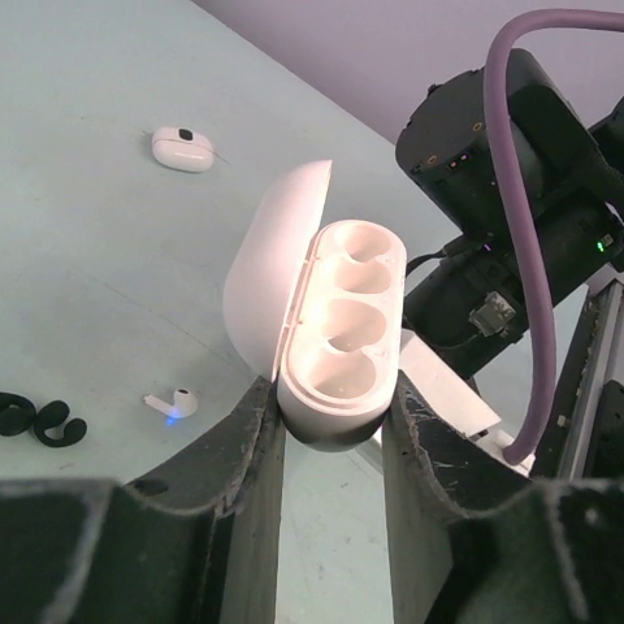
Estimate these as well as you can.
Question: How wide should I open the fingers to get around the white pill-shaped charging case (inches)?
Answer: About 1.6 inches

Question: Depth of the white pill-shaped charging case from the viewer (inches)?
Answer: About 5.1 inches

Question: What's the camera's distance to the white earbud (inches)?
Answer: About 13.5 inches

